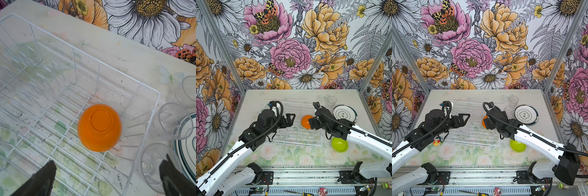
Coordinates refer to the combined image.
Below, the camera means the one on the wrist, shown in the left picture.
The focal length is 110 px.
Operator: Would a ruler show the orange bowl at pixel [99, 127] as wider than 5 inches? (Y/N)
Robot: N
